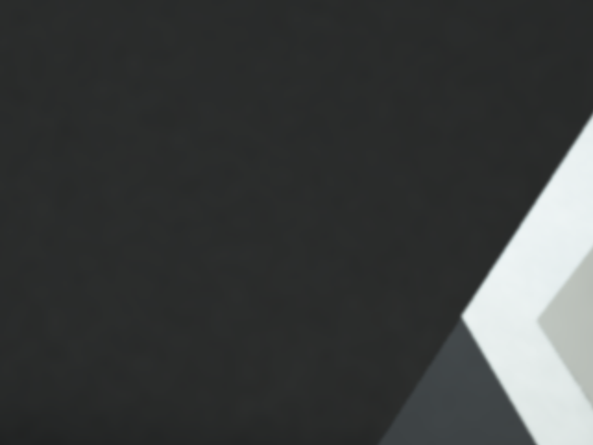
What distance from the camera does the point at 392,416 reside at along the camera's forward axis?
542 millimetres

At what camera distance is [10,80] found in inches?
11.32

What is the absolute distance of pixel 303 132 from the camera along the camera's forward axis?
0.337 m

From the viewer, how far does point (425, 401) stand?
63.4 cm

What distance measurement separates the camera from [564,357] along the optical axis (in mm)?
1876

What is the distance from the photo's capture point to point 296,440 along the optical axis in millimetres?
548

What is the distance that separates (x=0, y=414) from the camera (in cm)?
46.4

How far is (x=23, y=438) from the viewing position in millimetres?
489

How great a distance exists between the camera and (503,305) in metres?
1.964
